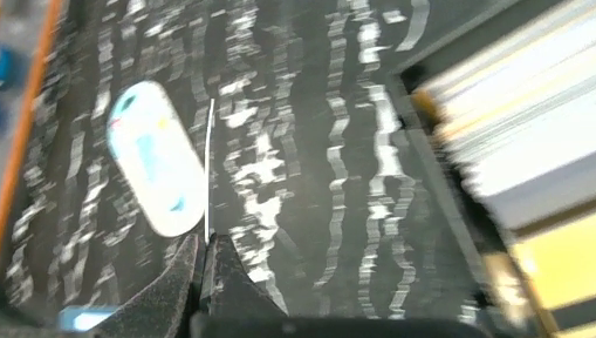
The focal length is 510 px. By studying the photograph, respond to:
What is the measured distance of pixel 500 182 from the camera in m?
0.25

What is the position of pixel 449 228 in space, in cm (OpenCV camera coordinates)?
(8.9, 3.6, 31.7)

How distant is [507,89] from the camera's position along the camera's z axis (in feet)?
0.83

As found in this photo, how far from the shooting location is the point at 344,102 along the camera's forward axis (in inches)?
14.48

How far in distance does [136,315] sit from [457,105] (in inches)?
8.63

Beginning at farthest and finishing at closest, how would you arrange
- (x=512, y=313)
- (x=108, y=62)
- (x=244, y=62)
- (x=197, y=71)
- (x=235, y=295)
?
1. (x=108, y=62)
2. (x=197, y=71)
3. (x=244, y=62)
4. (x=512, y=313)
5. (x=235, y=295)

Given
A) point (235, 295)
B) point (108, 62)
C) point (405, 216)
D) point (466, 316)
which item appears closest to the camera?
point (235, 295)

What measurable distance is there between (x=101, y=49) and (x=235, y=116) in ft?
0.73

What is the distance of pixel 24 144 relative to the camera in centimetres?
56.5

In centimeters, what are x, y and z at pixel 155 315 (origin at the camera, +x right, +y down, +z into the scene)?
(-2.4, 2.4, 8.1)

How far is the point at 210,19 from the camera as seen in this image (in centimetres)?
45.4

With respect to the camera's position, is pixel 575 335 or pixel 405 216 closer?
pixel 575 335

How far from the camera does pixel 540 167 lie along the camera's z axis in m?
0.25

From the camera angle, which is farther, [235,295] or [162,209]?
[162,209]

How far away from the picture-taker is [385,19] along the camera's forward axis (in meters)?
0.36

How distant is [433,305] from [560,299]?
67mm

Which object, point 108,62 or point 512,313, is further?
point 108,62

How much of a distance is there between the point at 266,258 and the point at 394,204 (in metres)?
0.11

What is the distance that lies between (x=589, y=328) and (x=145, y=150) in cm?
36.3

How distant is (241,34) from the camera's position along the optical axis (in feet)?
1.41

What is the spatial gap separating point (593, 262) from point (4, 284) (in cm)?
59.9

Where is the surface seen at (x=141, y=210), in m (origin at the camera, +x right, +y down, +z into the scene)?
(-0.148, 0.039, 0.463)

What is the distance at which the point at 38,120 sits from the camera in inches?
23.14
